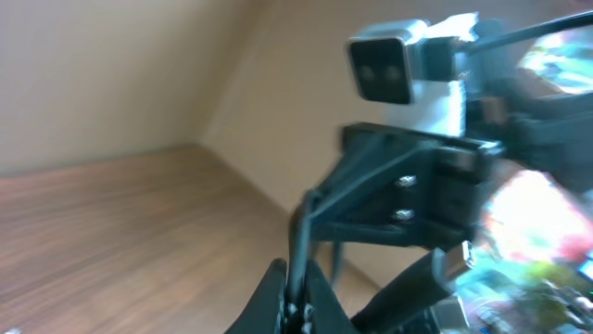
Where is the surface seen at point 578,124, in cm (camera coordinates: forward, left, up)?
(19.3, -18.3, 2.8)

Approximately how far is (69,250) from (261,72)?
2.166 feet

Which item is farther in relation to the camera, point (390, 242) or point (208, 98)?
point (208, 98)

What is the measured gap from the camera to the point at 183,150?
94.2 centimetres

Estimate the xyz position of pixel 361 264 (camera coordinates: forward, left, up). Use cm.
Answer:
(90.5, -19.6, -29.3)

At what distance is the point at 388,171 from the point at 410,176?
0.017 metres

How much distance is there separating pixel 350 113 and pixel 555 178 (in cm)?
64.8

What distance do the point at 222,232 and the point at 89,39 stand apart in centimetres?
47.1

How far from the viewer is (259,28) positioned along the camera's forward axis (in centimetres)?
89.3

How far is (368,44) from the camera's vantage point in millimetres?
179

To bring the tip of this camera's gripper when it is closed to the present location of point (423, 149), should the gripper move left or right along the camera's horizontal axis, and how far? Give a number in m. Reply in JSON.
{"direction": "right", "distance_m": 0.073}

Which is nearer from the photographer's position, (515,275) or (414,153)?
(414,153)

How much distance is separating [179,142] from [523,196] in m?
2.256

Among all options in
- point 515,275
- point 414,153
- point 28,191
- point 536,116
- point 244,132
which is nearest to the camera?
point 414,153

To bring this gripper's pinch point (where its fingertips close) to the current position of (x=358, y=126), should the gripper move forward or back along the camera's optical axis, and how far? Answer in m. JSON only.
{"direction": "forward", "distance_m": 0.106}

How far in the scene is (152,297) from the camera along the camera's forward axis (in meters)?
0.501

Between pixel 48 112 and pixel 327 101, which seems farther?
pixel 327 101

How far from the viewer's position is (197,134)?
987 mm

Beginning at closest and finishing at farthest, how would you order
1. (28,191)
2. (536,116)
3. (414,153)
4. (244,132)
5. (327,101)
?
(414,153), (536,116), (28,191), (327,101), (244,132)

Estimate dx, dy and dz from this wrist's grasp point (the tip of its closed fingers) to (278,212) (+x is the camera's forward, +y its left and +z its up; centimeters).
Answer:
(83.6, 5.6, -10.6)

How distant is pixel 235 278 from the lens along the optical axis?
0.627 metres

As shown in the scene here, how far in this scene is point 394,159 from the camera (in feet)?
0.548

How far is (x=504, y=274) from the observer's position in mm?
2166

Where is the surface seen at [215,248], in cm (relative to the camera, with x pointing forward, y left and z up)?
(66.8, 18.2, -17.9)

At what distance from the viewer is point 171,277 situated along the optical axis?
0.550 meters

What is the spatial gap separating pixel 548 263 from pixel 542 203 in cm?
42.7

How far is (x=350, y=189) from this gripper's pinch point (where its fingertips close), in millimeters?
73
